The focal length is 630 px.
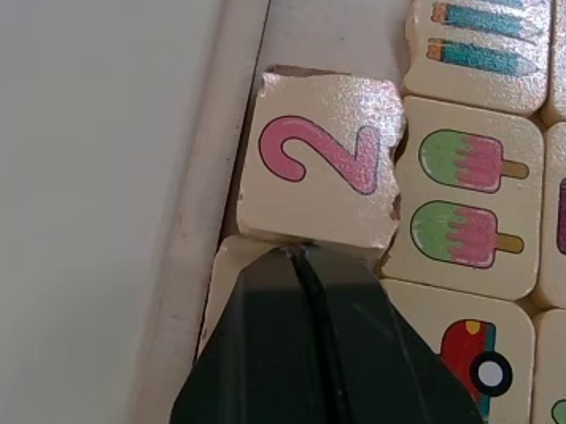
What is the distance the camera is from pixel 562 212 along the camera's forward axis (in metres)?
0.116

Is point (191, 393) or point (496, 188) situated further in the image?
point (496, 188)

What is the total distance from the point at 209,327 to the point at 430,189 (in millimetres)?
46

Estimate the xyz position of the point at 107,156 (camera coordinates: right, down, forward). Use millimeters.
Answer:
(-34, -11, 117)

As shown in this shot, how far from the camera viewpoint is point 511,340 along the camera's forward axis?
0.109 m

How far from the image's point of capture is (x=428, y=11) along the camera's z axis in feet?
0.413

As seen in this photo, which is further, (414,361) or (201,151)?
(201,151)

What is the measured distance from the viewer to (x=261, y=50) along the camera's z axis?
0.410ft

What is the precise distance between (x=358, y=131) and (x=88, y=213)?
0.169 feet

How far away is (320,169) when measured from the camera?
0.109 meters

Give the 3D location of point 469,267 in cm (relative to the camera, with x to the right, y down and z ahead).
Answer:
(3.2, 1.0, 11.2)

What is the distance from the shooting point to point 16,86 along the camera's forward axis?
0.120m

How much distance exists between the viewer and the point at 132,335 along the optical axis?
0.355 feet

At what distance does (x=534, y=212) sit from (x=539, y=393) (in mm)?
31

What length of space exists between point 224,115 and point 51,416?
0.062 meters

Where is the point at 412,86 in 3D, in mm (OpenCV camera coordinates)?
(24, -24, 121)

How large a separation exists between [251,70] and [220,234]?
3.3cm

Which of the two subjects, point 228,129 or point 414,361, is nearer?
point 414,361

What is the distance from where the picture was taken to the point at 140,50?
12.4 centimetres

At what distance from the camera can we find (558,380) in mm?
108

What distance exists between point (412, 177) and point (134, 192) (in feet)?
0.168
